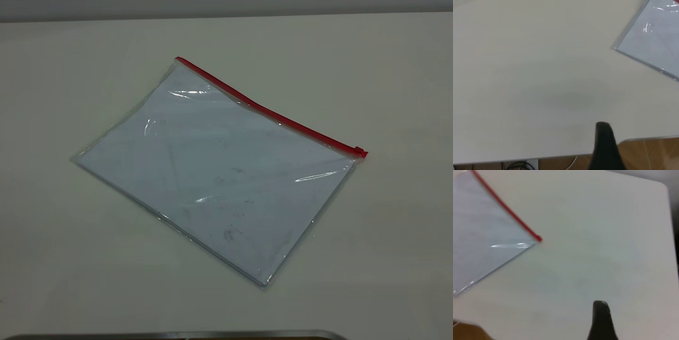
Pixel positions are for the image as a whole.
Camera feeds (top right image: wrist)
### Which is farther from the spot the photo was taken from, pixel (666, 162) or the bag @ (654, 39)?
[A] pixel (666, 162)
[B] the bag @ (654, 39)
A

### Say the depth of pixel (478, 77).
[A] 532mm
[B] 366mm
A

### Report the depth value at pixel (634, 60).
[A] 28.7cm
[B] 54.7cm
B

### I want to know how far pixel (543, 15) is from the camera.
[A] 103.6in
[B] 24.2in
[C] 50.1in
B

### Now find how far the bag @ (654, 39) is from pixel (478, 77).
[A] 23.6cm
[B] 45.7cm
B

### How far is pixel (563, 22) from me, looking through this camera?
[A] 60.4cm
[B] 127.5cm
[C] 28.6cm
A

